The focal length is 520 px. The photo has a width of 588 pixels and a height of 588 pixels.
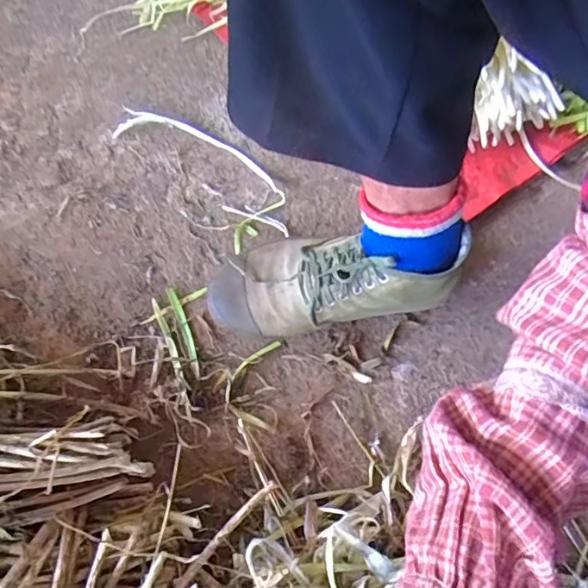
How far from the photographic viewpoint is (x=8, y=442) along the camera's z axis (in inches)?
15.22

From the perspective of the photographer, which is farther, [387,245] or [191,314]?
[191,314]

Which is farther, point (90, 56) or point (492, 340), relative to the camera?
point (90, 56)

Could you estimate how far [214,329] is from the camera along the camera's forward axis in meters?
0.514

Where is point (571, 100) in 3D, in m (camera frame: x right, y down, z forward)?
(0.302, -0.211, 0.584)

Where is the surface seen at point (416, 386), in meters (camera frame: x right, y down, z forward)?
(0.117, 0.088, 0.499)

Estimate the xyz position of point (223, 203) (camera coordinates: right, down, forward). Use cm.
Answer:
(-7.7, -9.8, 56.7)

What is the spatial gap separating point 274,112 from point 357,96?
0.181 feet

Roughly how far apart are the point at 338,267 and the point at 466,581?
26.0cm

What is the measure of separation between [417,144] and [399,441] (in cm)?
27.5

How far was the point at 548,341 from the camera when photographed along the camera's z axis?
274 mm

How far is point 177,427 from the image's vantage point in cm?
46.3

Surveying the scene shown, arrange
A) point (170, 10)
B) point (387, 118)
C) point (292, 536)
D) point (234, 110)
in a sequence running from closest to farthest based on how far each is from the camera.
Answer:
1. point (387, 118)
2. point (234, 110)
3. point (292, 536)
4. point (170, 10)

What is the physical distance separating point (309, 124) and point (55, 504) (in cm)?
32.9

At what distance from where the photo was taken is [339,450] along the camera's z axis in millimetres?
470

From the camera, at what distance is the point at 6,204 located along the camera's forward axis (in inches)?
22.11

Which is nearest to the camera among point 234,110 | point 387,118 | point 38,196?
point 387,118

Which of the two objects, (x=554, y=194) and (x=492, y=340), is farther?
(x=554, y=194)

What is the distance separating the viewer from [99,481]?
1.306 ft

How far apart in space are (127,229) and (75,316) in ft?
0.351

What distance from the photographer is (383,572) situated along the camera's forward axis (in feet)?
1.286

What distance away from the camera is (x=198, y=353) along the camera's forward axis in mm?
502

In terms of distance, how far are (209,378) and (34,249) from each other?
0.238 meters
